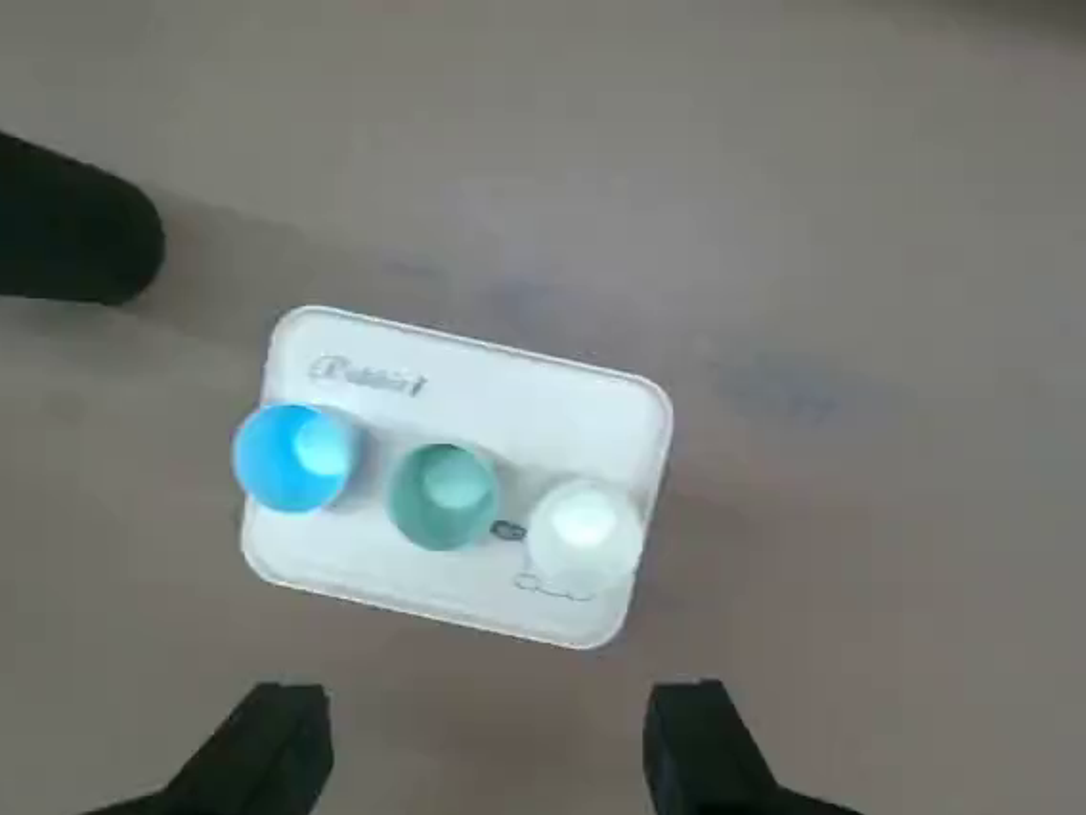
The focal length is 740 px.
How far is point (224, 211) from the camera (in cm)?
54.8
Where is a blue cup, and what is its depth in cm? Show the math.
Pixel: (297, 458)
Edges: (297, 406), (297, 511)
Size in the image = 511 - 406 = 105 px
True size: about 7.8 cm
Distance from the camera = focal length * true size / size in the image = 740 * 7.8 / 105 = 55.0 cm
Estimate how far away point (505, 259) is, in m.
0.55
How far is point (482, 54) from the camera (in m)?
0.53
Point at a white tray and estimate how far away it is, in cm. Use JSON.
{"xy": [480, 393], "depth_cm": 56.5}
